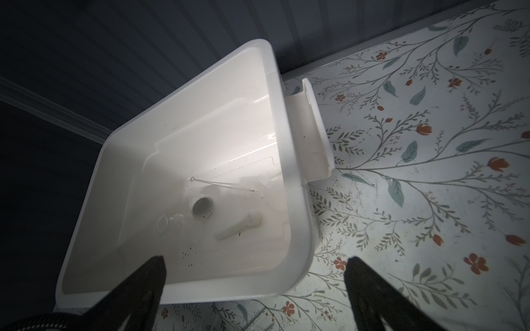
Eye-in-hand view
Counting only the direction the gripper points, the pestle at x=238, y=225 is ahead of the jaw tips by 7.4 in.
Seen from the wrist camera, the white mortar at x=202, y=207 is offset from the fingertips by 3.8 in left.
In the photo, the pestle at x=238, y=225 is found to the left of the gripper.
